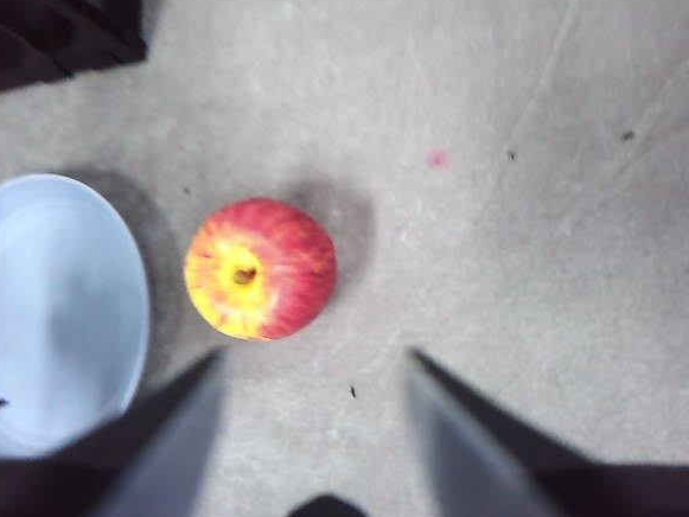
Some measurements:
Quick check: width of the apple, in inches? Just the number.
2.8
